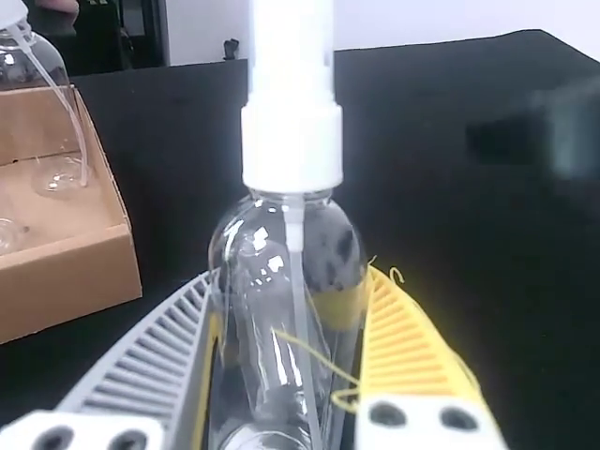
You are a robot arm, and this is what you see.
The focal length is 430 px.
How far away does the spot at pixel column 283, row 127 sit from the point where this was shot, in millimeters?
96 millimeters.

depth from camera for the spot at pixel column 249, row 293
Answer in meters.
0.104 meters.

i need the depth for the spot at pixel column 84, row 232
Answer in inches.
11.4 inches.

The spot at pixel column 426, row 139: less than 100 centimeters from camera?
Yep.

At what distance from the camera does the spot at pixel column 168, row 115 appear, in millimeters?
415 millimeters.

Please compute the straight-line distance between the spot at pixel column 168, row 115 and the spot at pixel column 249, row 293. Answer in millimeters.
350 millimeters.

